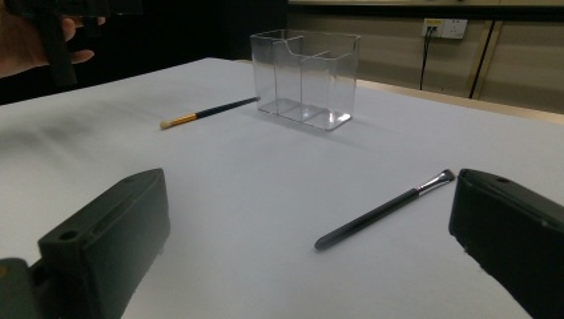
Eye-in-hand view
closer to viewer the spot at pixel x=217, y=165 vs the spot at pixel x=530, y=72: The spot at pixel x=217, y=165.
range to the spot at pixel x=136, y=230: 6.9cm.
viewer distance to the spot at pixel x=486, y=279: 16.9cm.
